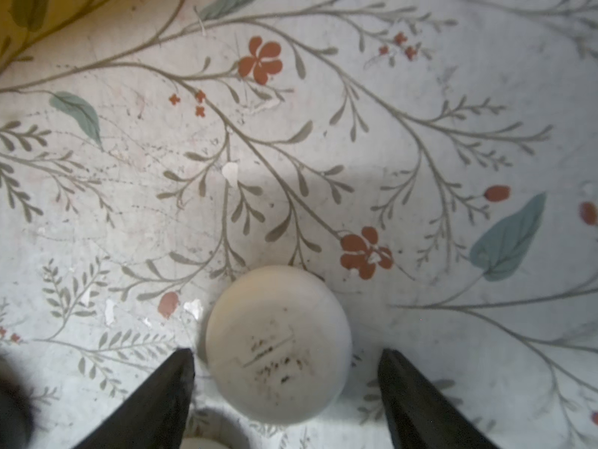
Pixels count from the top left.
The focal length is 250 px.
1. Measure how far the floral desk at pixel x=446, y=117 and the round white case at pixel x=279, y=346 are from each other. Give it in centimetres.
About 9 centimetres.
2. Please give distance of the surface at x=345, y=128 from the surface at x=423, y=146. Give it in centimetres.
About 3 centimetres.
3. please estimate depth for the surface at x=202, y=183
Give it in centimetres.
About 10 centimetres.
4. If I'm looking through this camera, how far away is the round white case at pixel x=279, y=346? Give it in centimetres.
About 8 centimetres.
5. What's the depth to the floral desk at pixel x=446, y=117? Give it in centimetres.
About 9 centimetres.
6. Please verify whether the lens is less than 20 centimetres from the surface at x=493, y=275.
Yes.
7. distance camera the surface at x=423, y=146
Give it in centimetres.
About 9 centimetres.
